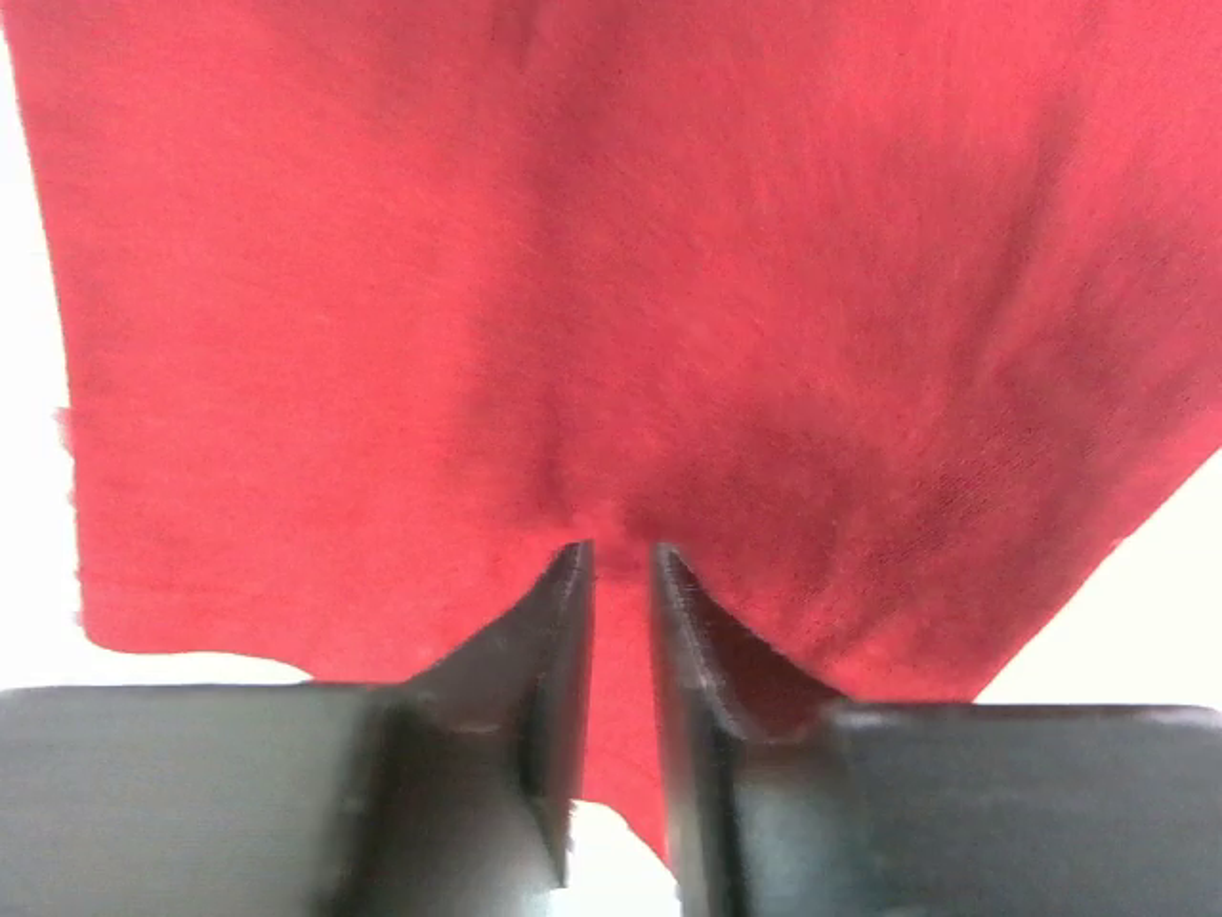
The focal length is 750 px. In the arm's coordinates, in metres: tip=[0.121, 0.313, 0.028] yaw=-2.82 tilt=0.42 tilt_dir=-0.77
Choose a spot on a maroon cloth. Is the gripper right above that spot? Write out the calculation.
Maroon cloth: at (825, 295)
Where the gripper would land: (641, 500)
Offset right in the picture ≈ 0.034 m
Offset up in the picture ≈ 0.050 m
Picture right, in the arm's axes = (cos(yaw), sin(yaw)) = (cos(-2.82), sin(-2.82)) = (-0.949, -0.316)
Picture up, in the arm's axes = (-sin(yaw), cos(yaw)) = (0.316, -0.949)
Move = offset right * picture right + offset up * picture up = 0.034 * (-0.949, -0.316) + 0.050 * (0.316, -0.949) = (-0.016, -0.058) m
Goal = tip + move = (0.121, 0.313) + (-0.016, -0.058) = (0.105, 0.255) m
Distance to move = sqrt((-0.016)^2 + (-0.058)^2) = 0.060 m
Lined up (within 0.02 m)? 0.060 >= 0.02, so no
